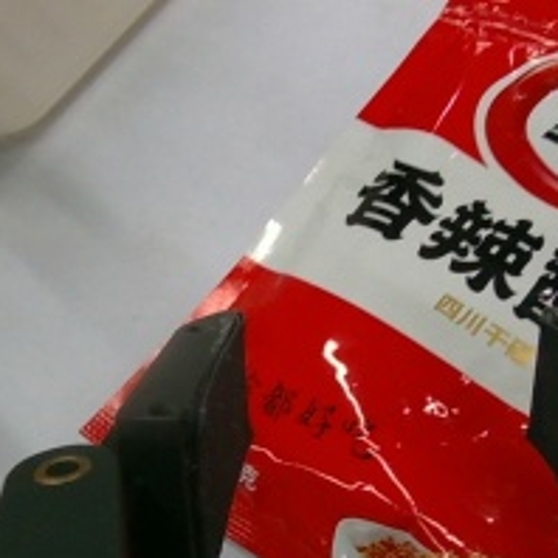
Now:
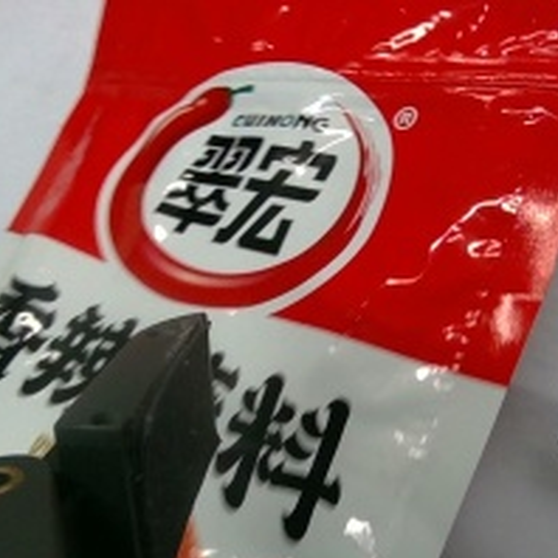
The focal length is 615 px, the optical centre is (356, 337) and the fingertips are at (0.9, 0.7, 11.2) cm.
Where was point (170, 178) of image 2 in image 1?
[556, 114]
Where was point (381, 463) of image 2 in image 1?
out of view
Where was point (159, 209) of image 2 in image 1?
[546, 137]
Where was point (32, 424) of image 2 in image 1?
[437, 282]
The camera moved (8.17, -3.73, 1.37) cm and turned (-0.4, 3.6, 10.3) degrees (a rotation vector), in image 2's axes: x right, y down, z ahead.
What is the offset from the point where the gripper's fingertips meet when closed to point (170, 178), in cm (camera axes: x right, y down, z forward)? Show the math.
Match in image 1: (556, 114)
Lens distortion: small
Without the rotation = (556, 114) rotated by (0.4, -3.6, -10.3) degrees = (472, 84)
Parallax in x = 472 - 170 = 302 px
Pixels from centre = 472 - 356 = 116 px
Depth = (focal length × move right - pixels from centre × move ahead) / parallax = (615 × 8.17 - 116 × 1.37) / 302 = (5024.55 - 158.92) / 302 = 4865.63 / 302 = 16.1 cm
Right of the camera = (x - centre x) × depth / focal length = (170 - 356) × 16.1 / 615 = -4.9 cm
Down from the camera = (y - centre y) × depth / focal length = (178 - 337) × 16.1 / 615 = -4.2 cm
Offset = (right, down, depth) - fingertips = (-4.9, -4.2, 16.1) - (0.9, 0.7, 11.2) = (-5.8, -4.9, 4.9) cm
Is that point where the fingertips would close? no
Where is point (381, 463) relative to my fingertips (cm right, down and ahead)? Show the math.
Match in image 1: out of view, so can't triangulate
Estimated depth ≈ 12.1 cm
Right of the camera = (x - centre x) × depth / focal length = (381 - 356) × 12.1 / 615 = 0.5 cm
Down from the camera = (y - centre y) × depth / focal length = (463 - 337) × 12.1 / 615 = 2.5 cm
Offset = (right, down, depth) - fingertips = (0.5, 2.5, 12.1) - (0.9, 0.7, 11.2) = (-0.4, 1.8, 0.9) cm
Is that point where the fingertips would close? no
